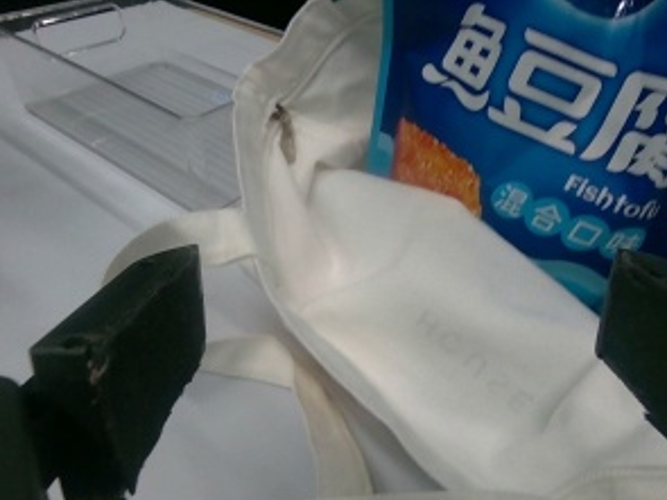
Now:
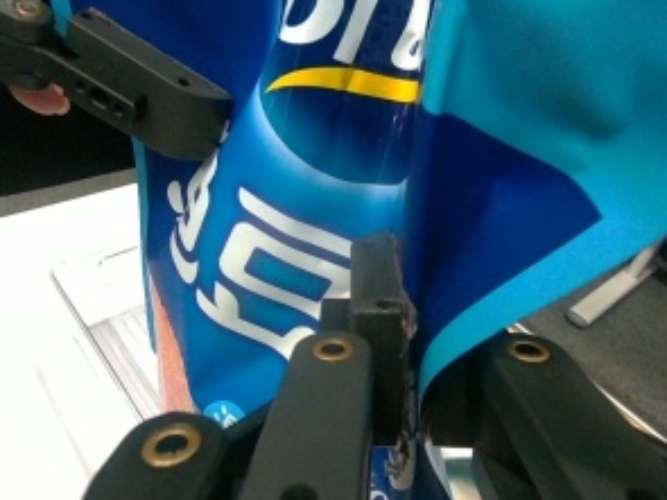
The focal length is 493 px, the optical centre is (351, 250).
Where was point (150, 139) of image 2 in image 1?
moved
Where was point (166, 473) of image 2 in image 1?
on the gripper
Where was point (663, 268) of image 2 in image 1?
hidden
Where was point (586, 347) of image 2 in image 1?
hidden
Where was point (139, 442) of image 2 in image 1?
on the gripper
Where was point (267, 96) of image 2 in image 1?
out of view
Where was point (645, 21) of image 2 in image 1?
out of view
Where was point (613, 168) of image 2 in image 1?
out of view
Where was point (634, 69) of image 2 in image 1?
out of view
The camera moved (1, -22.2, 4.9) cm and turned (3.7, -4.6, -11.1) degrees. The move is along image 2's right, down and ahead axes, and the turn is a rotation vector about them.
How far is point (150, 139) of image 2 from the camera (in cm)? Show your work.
Match in image 1: it moved, so can't triangulate
Depth by eye: about 12.7 cm
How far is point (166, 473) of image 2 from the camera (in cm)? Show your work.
Match in image 1: it moves with the camera, so can't triangulate
Depth by eye: about 5.2 cm
